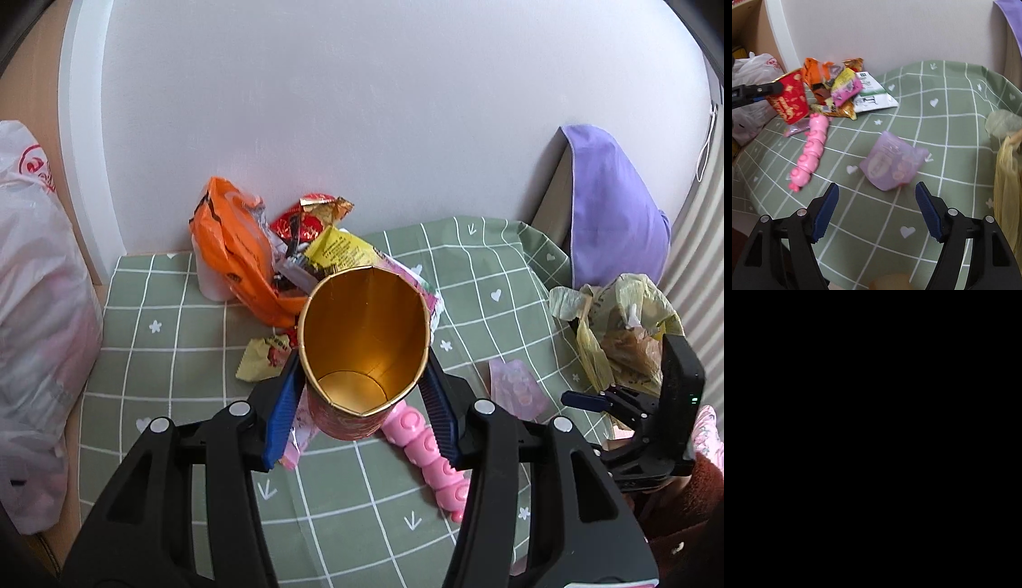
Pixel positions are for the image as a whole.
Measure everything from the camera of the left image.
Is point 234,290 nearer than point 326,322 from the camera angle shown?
No

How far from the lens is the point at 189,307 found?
0.239 meters

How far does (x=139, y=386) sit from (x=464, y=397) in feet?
0.786

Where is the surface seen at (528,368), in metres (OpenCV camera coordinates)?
(0.206, 0.096, 0.283)

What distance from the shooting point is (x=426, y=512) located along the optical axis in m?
0.157

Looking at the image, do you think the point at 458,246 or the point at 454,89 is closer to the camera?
the point at 454,89

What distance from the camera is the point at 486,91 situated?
0.243m

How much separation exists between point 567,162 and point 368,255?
0.363 m

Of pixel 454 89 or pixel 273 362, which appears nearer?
pixel 273 362

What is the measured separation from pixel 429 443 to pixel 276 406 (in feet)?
0.482

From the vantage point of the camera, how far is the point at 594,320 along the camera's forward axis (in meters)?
0.281

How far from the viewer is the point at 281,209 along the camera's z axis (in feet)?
0.975

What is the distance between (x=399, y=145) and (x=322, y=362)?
0.822 ft

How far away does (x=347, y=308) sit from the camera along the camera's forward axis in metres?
0.134

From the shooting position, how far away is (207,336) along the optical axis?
224mm

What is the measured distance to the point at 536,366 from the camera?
0.941 ft

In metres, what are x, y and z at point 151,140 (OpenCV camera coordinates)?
(-0.205, -0.148, 0.187)
